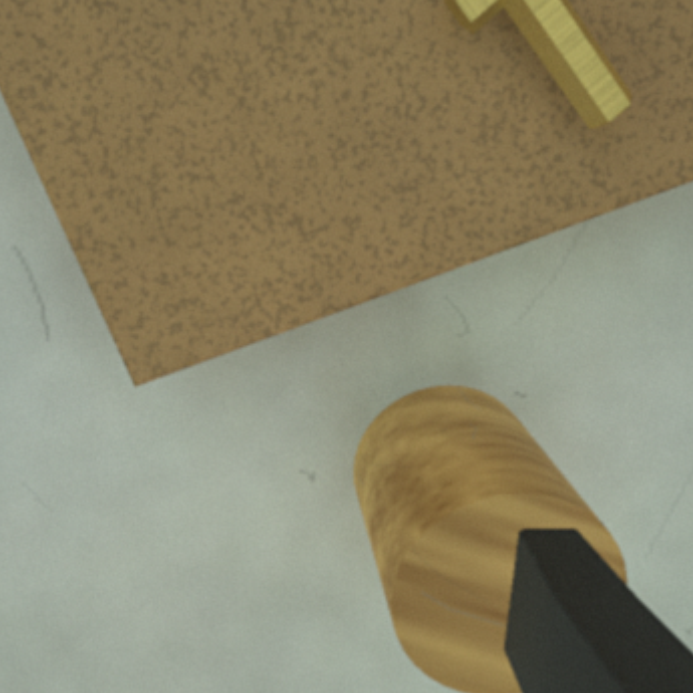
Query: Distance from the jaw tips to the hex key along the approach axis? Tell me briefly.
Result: 5 cm ahead.
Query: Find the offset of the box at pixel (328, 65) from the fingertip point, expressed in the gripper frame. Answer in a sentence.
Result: Travel 2 cm to the right, 7 cm up and 5 cm forward.
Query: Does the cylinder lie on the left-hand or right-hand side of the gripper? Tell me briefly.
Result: Easy: right.
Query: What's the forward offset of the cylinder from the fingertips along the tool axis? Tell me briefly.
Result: About 2 cm along the axis.
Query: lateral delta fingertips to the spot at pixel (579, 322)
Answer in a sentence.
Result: I'd say 8 cm to the right.
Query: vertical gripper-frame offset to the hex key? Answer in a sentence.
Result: It's 8 cm up.
